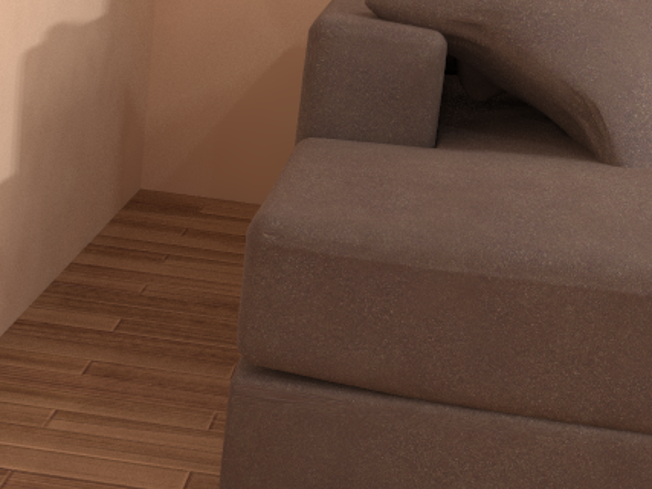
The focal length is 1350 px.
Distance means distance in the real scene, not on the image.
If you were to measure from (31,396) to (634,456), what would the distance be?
1.18m

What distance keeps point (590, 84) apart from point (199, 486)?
97 centimetres

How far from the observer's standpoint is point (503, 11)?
2.48 metres

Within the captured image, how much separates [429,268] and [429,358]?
0.14 m

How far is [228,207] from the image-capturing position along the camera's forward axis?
4027 millimetres

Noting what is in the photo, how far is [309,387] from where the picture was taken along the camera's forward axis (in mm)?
1995

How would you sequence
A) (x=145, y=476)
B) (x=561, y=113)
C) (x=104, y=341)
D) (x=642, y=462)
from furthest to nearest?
(x=104, y=341) > (x=561, y=113) > (x=145, y=476) > (x=642, y=462)

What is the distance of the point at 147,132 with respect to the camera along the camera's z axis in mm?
4064

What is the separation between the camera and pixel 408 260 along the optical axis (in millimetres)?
1917

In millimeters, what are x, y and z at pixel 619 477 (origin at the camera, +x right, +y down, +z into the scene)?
(428, 339, 1977)

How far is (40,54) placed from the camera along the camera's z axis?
9.35 feet

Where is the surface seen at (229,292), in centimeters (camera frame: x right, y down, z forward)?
(-23, 12, 328)

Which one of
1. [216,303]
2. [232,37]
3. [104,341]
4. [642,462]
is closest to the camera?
[642,462]

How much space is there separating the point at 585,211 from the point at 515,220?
0.43ft

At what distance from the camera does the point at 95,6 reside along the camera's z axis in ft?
10.7

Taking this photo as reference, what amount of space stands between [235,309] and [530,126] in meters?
0.87

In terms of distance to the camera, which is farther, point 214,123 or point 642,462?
point 214,123

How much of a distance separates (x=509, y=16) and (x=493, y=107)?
0.47 meters

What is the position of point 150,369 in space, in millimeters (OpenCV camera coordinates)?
(-358, 253, 2773)

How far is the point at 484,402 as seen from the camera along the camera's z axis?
197 cm

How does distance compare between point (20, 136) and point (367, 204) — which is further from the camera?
point (20, 136)

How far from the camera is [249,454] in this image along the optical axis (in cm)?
202

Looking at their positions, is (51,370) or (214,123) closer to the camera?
(51,370)
